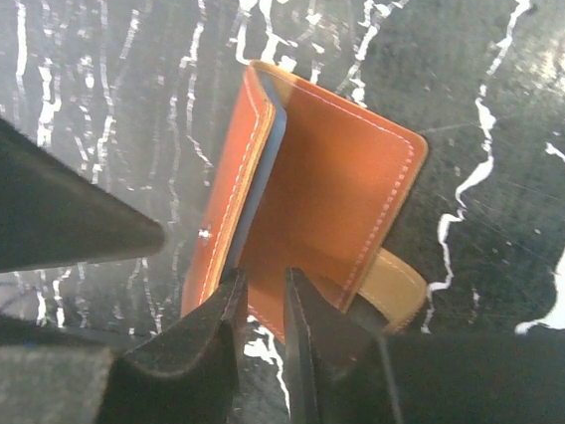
Quick one: the spot at (278, 82) or the spot at (134, 147), which is farther out from the camera? The spot at (134, 147)
i need the depth for the spot at (341, 207) 0.159 meters
The spot at (33, 226) — depth? 0.167 meters
In this picture, how far from the camera is the spot at (527, 10)? 0.121 meters
